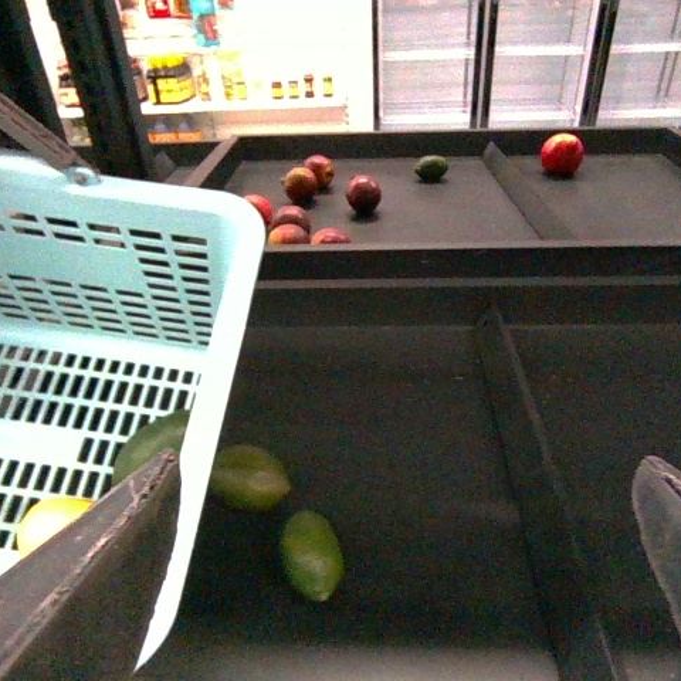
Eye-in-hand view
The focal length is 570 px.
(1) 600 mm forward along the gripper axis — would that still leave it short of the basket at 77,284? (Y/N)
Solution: N.
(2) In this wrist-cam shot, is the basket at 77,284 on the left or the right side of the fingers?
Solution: Left.
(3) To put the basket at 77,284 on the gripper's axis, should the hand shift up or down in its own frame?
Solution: Down.
